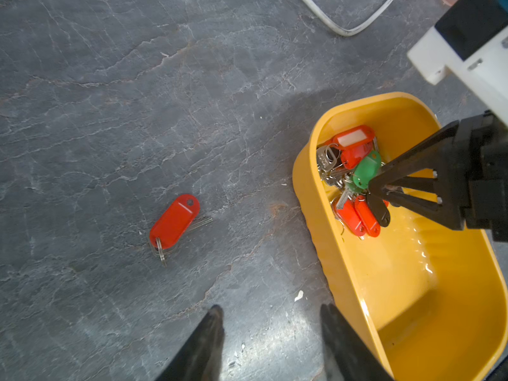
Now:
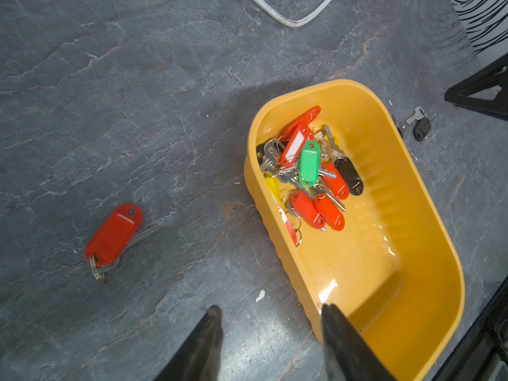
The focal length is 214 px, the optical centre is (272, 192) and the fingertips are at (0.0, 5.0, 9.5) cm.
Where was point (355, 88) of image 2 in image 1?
[412, 101]
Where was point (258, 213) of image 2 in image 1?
[302, 215]
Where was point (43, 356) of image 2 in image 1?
[109, 324]
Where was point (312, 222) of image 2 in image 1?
[353, 229]
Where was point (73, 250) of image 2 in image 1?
[139, 232]
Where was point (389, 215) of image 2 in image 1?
[428, 232]
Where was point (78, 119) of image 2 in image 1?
[150, 112]
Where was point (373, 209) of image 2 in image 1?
[412, 223]
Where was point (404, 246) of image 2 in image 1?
[442, 265]
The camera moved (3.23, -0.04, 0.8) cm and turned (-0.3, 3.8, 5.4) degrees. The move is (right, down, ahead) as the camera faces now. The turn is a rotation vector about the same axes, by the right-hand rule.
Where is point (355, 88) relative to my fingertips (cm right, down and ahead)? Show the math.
In image 1: (412, 101)
Lens distortion: small
Without the rotation = (412, 101) rotated by (0.3, -3.8, -5.4) degrees = (384, 92)
Parallax in x = 384 − 355 = 29 px
Pixels from centre = 384 − 272 = 112 px
Depth = (focal length × move right − pixels from centre × move ahead) ÷ parallax = (214 × 3.23 − 112 × 0.8) ÷ 29 = (691.22 − 89.6) ÷ 29 = 601.62 ÷ 29 = 20.7 cm
Right of the camera ≈ 8.1 cm
Down from the camera ≈ -9.4 cm
Offset = (right, down, depth) − fingertips = (8.1, -9.4, 20.7) − (0.0, 5.0, 9.5) = (8.1, -14.4, 11.2) cm
Between the fingers? no
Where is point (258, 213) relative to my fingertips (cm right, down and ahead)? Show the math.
In image 1: (302, 215)
Lens distortion: small
Without the rotation = (302, 215) rotated by (0.3, -3.8, -5.4) degrees = (290, 211)
Parallax in x = 290 − 258 = 32 px
Pixels from centre = 290 − 272 = 18 px
Depth = (focal length × move right − pixels from centre × move ahead) ÷ parallax = (214 × 3.23 − 18 × 0.8) ÷ 32 = (691.22 − 14.4) ÷ 32 = 676.82 ÷ 32 = 21.2 cm
Right of the camera ≈ -1.3 cm
Down from the camera ≈ 1.9 cm
Offset = (right, down, depth) − fingertips = (-1.3, 1.9, 21.2) − (0.0, 5.0, 9.5) = (-1.3, -3.1, 11.7) cm
Between the fingers? no
